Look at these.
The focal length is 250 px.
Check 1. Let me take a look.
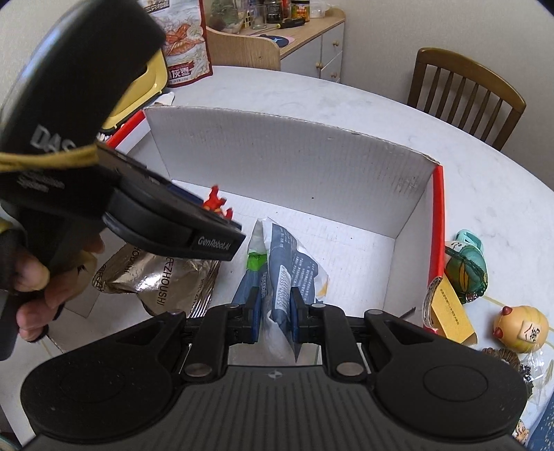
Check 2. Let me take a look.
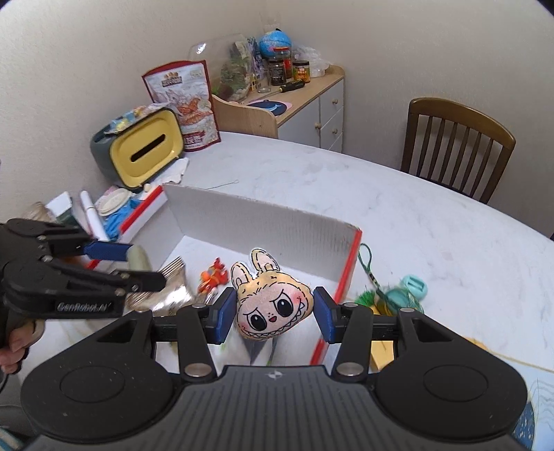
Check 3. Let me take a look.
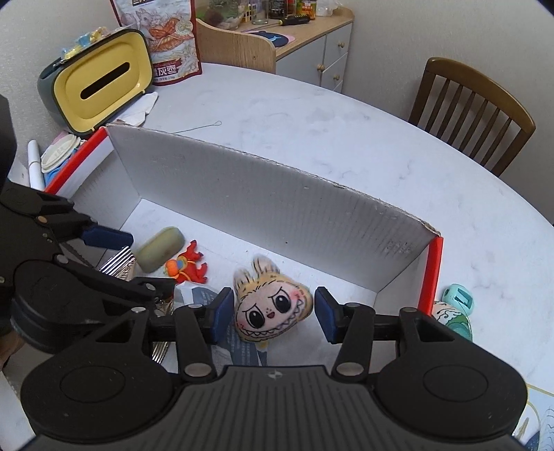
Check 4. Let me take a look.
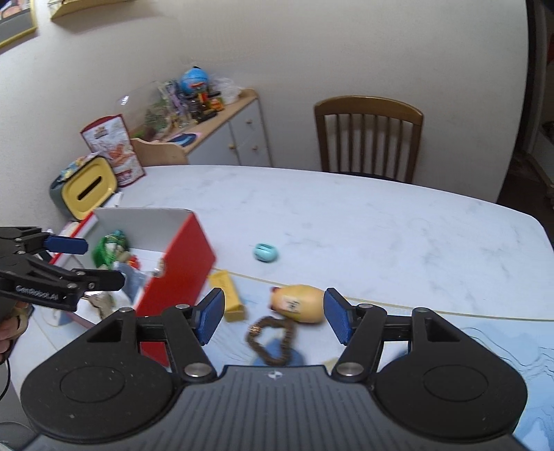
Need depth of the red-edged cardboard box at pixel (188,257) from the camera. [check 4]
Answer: 36.2 cm
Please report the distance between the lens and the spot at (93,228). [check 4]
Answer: 45.0 cm
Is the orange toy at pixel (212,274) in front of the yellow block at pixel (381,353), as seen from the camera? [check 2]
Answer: no
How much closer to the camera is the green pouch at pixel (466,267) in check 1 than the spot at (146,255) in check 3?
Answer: 4.8 cm
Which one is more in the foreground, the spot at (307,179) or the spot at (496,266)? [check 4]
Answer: the spot at (496,266)
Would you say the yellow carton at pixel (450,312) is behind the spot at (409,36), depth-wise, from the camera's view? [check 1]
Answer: no
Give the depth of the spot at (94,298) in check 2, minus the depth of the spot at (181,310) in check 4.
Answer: 3.2 cm
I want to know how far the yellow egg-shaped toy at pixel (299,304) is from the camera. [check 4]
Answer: 30.7 cm
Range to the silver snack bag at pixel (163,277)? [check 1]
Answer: 18.7 cm
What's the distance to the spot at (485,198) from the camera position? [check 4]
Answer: 102.6 cm
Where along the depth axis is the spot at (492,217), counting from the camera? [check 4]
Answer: 39.6 cm
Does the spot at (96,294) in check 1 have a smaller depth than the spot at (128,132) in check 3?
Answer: no
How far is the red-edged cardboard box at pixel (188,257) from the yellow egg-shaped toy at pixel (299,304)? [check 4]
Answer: 17.2 cm
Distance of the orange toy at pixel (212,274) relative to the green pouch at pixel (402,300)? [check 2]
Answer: 24.2 cm
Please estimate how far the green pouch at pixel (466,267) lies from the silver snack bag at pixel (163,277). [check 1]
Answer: 24.2 cm
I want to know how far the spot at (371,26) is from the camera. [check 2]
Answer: 72.1 cm
